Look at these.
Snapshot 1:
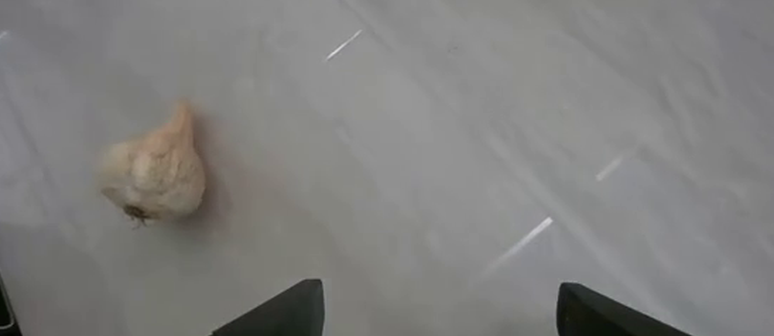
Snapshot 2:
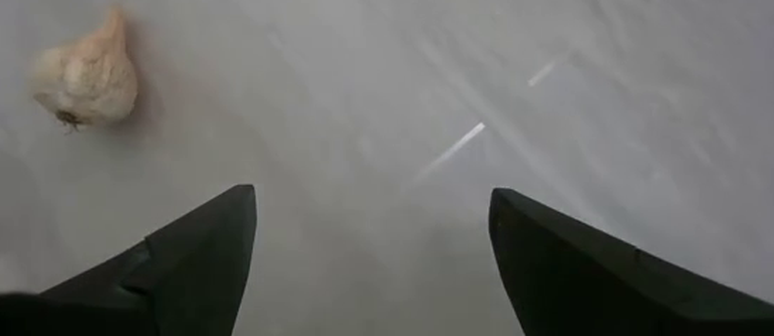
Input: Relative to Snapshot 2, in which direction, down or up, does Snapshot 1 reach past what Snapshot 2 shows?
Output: up
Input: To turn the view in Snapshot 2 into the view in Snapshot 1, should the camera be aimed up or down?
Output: up
